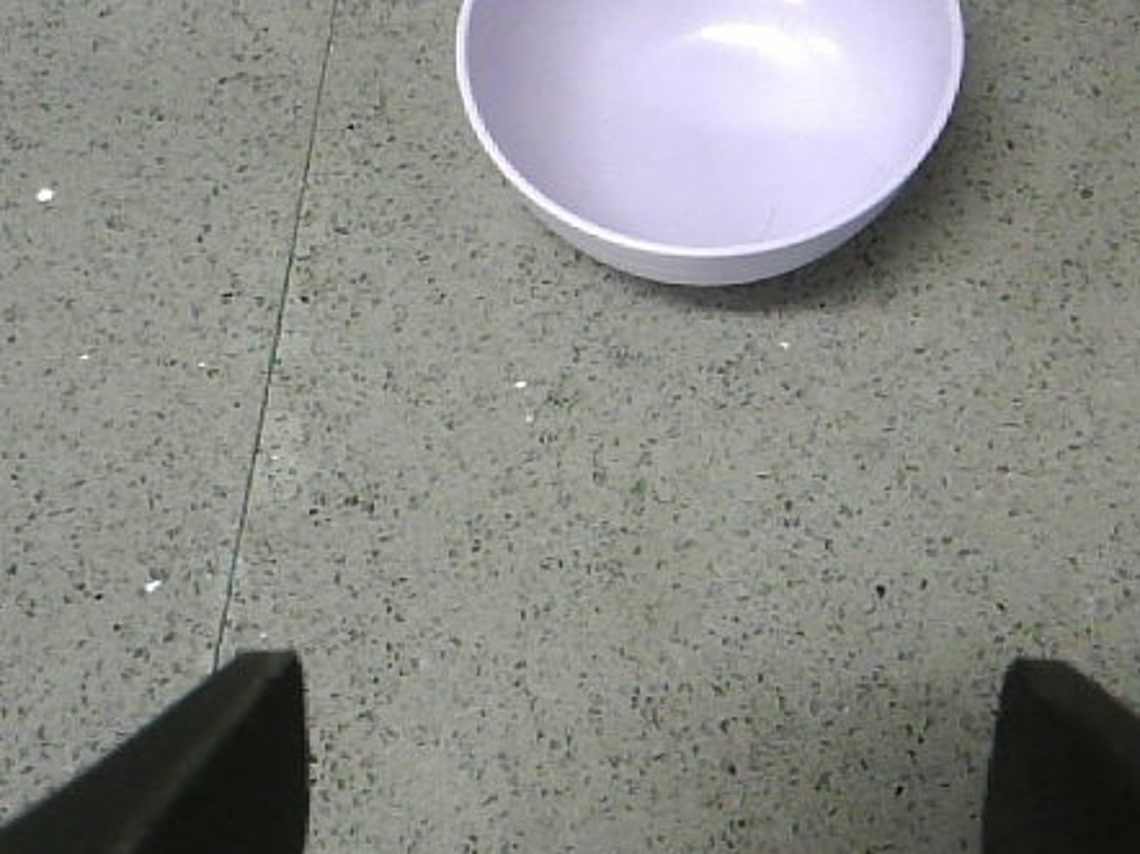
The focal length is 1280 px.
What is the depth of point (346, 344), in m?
0.374
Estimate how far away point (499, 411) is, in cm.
36.4
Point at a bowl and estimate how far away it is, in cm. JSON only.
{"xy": [707, 45], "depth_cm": 39.0}
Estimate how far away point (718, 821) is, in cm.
32.1
